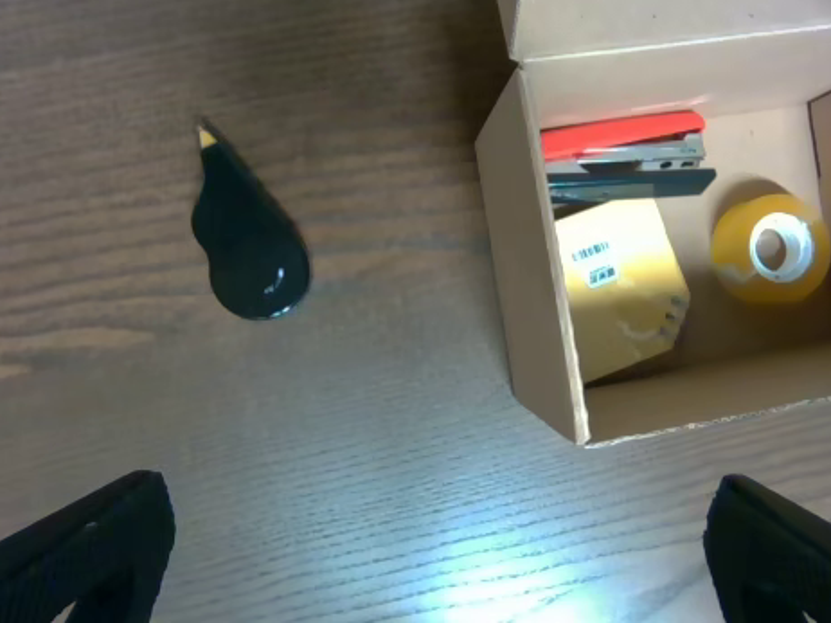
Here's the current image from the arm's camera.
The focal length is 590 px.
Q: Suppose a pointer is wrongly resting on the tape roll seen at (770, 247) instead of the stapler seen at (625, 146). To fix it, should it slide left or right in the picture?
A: left
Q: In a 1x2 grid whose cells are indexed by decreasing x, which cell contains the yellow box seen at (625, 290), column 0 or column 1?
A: column 0
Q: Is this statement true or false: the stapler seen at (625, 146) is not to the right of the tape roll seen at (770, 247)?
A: true
